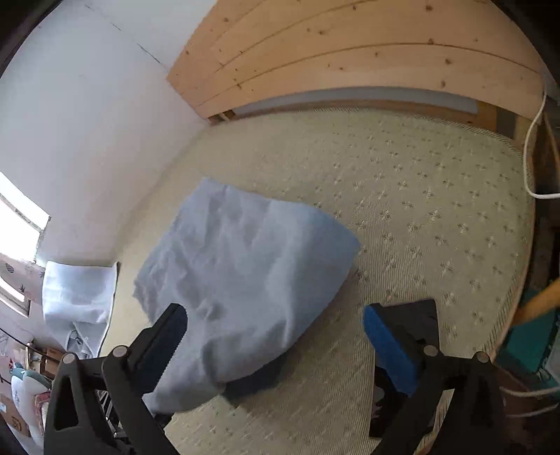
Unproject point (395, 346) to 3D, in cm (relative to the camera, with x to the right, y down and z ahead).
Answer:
(4.9, 4.3, 7.0)

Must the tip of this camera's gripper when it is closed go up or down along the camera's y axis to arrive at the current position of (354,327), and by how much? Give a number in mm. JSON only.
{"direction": "down", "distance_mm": 68}

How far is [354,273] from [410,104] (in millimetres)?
407

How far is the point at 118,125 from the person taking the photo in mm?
911

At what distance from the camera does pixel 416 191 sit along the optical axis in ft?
0.87

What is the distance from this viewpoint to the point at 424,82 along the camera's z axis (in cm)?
23.4

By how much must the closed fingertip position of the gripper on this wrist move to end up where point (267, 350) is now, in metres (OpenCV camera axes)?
(-0.009, 0.087, 0.092)

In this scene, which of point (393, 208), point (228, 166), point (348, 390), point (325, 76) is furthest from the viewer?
point (228, 166)

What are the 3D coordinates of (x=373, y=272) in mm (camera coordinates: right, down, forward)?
(126, 40, 255)

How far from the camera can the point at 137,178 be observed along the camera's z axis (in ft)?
3.65

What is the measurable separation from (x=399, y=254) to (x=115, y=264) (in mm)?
1286

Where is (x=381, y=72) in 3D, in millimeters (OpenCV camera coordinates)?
(205, -324, 284)

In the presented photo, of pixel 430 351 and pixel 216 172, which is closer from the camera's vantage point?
pixel 430 351

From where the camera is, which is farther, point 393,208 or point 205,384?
point 393,208

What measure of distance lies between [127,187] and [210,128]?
0.63 metres

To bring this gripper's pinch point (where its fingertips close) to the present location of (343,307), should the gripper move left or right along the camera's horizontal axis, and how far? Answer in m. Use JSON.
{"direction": "right", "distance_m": 0.086}

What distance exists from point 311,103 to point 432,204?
509 millimetres

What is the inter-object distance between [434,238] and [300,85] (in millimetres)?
507

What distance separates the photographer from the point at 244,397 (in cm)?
25.9

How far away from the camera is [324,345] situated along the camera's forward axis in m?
0.24

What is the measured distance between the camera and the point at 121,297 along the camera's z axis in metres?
0.74

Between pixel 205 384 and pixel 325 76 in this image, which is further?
pixel 325 76

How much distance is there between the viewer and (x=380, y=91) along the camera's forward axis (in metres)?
0.37

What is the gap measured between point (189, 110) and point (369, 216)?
1328 millimetres

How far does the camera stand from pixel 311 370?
0.23 metres

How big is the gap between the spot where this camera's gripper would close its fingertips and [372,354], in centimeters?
16.3

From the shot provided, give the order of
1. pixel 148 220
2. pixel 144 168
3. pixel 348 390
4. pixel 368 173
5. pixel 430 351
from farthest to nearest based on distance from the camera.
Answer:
pixel 144 168, pixel 148 220, pixel 368 173, pixel 348 390, pixel 430 351
